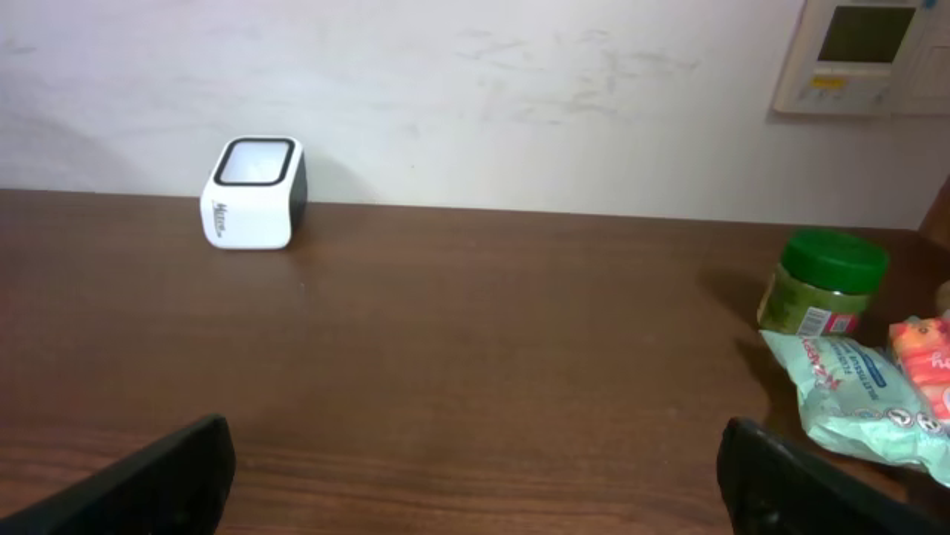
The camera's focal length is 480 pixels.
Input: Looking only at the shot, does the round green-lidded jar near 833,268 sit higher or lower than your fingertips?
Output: higher
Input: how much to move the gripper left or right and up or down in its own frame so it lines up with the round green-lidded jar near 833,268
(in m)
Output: 0.264 m right, then 0.075 m down
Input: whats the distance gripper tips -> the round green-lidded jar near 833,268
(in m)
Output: 0.369 m
